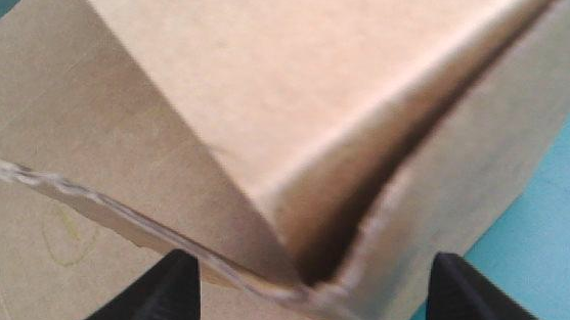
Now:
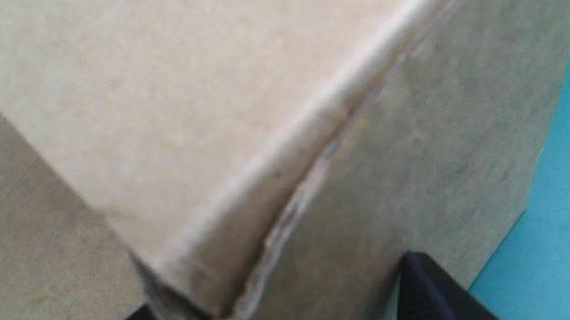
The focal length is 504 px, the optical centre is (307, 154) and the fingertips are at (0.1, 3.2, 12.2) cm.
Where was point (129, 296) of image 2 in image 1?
[155, 199]
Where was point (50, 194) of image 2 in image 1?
[91, 94]
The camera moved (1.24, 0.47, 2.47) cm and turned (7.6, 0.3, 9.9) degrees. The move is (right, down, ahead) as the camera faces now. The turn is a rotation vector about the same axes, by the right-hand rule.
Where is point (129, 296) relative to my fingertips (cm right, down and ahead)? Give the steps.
Same point in image 1: (155, 199)
Lens distortion: small
Without the rotation = (155, 199) rotated by (-7.6, -0.3, -9.9) degrees = (164, 294)
Shift in x = 164 - 129 = 35 px
Pixels from centre = 164 - 307 = -143 px
Depth = (focal length · move right - pixels from centre · move ahead) / shift = (504 · 1.24 - (-143) · 2.47) / 35 = (624.96 - (-353.21)) / 35 = 978.17 / 35 = 27.9 cm
Right of the camera = (x - centre x) · depth / focal length = (129 - 307) · 27.9 / 504 = -9.9 cm
Down from the camera = (y - centre y) · depth / focal length = (296 - 154) · 27.9 / 504 = 7.9 cm
From the fingertips = (right, down, depth) - fingertips = (-9.9, 7.9, 27.9) - (0.1, 3.2, 12.2) = (-10.0, 4.7, 15.7) cm
Would the fingertips close on that exact spot? no
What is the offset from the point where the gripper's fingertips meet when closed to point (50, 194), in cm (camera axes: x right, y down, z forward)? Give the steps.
Same point in image 1: (91, 94)
Lens distortion: small
Without the rotation = (91, 94) rotated by (-7.6, -0.3, -9.9) degrees = (87, 199)
Shift in x = 87 - 50 = 37 px
Pixels from centre = 87 - 307 = -220 px
Depth = (focal length · move right - pixels from centre · move ahead) / shift = (504 · 1.24 - (-220) · 2.47) / 37 = (624.96 - (-543.4)) / 37 = 1168.36 / 37 = 31.6 cm
Right of the camera ≈ -15.9 cm
Down from the camera ≈ 2.5 cm
From the fingertips = (right, down, depth) - fingertips = (-15.9, 2.5, 31.6) - (0.1, 3.2, 12.2) = (-16.0, -0.7, 19.4) cm
Would the fingertips close on that exact spot? no
